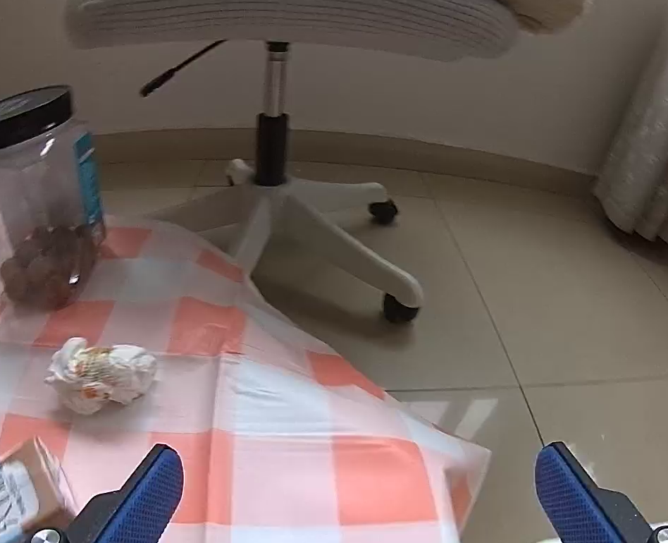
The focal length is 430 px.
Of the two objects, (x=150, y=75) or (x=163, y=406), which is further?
(x=150, y=75)

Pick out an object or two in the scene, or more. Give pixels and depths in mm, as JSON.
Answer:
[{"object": "office chair", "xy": [285, 10], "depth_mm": 308}]

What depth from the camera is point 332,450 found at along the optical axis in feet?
0.763

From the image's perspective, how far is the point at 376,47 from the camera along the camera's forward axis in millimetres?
381

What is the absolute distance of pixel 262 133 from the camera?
64.0 cm

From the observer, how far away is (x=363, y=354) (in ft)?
2.104

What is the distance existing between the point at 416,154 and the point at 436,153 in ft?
0.192

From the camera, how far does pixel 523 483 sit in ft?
1.597

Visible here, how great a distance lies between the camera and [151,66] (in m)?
0.962

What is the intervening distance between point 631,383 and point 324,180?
0.836 metres

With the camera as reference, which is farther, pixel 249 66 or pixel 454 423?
pixel 249 66

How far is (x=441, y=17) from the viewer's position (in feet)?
1.117

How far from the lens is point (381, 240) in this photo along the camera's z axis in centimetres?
89.3

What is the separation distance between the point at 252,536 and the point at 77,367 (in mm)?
139

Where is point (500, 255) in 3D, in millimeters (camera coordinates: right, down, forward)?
(364, -41, 910)

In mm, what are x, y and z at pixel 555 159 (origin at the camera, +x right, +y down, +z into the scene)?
(673, -365, 1195)

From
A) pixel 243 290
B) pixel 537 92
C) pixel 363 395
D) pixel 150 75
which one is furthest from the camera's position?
pixel 537 92

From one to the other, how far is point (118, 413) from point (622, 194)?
1260 mm
